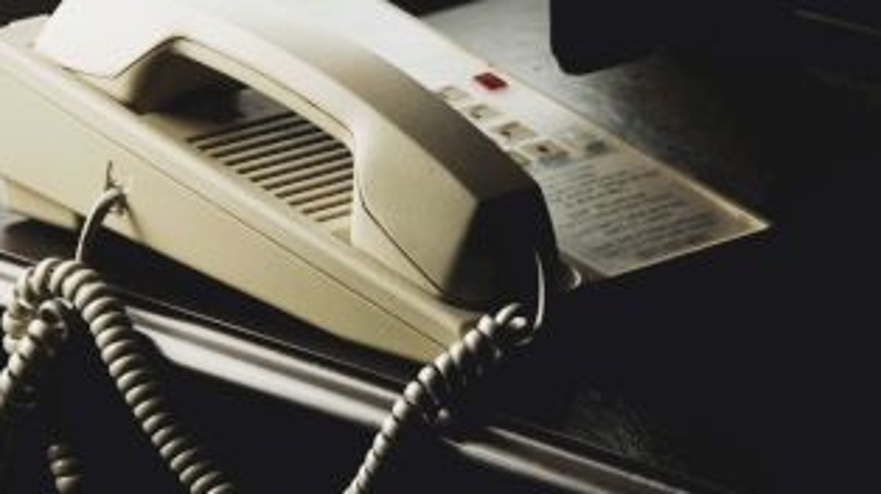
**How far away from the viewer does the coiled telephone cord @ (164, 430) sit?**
Somewhere near 112.8 cm.

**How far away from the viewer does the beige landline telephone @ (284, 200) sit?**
Somewhere near 115.1 cm.

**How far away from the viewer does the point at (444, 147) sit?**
Somewhere near 112.1 cm.

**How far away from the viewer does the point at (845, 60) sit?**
Somewhere near 126.4 cm.

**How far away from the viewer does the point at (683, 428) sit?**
Somewhere near 108.4 cm.

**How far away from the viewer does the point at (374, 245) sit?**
Somewhere near 112.0 cm.

